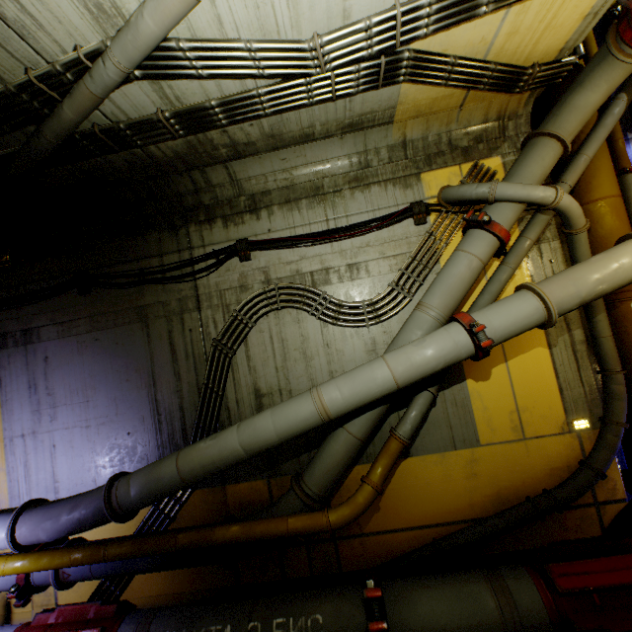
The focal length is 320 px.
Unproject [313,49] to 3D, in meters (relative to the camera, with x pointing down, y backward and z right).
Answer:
(-2.83, -3.36, -0.03)

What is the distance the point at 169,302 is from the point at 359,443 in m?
3.94

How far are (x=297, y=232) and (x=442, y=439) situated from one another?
411 centimetres

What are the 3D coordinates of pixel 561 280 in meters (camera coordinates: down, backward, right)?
(-0.43, -3.86, 3.00)

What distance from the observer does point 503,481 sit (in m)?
4.81

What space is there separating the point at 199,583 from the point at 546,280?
6.84m

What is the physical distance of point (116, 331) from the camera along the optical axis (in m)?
5.60

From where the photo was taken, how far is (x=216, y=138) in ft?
15.2

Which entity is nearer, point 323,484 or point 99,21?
point 99,21

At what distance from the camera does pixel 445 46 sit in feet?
12.4

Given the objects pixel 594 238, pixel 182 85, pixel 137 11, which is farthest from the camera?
pixel 594 238

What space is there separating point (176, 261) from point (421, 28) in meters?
4.72

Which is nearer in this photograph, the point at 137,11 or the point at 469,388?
the point at 137,11

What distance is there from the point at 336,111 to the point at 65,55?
10.2 ft

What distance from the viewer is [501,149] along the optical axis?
5.21 m

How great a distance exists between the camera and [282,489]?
511cm

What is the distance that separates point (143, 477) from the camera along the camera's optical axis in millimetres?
4145

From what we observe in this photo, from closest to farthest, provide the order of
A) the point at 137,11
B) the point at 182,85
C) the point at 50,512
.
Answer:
the point at 137,11
the point at 182,85
the point at 50,512

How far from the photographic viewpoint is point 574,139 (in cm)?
491

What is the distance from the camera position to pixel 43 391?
564cm

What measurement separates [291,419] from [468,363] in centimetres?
295

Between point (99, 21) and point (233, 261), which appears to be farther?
point (233, 261)

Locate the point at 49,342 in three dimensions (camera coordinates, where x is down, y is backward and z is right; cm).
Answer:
(47, -570, -480)
